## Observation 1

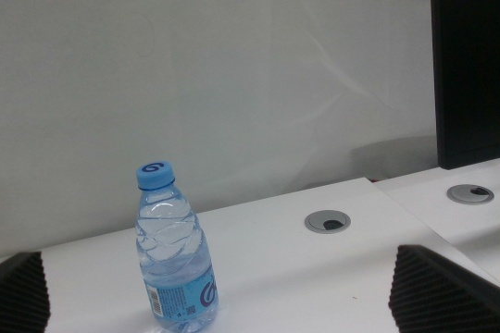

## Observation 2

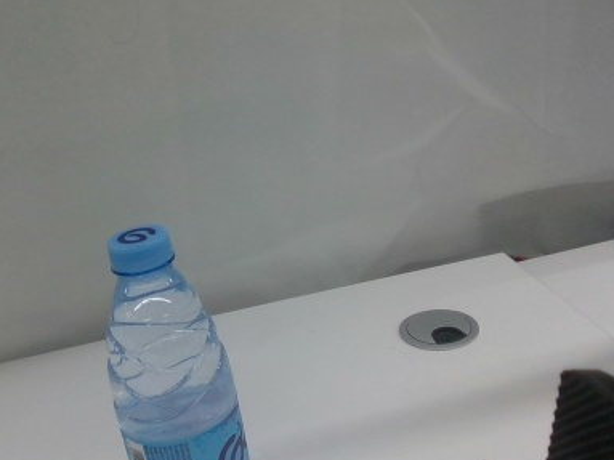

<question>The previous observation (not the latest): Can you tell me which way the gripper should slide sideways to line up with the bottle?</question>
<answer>left</answer>
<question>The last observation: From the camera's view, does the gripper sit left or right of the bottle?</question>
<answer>right</answer>
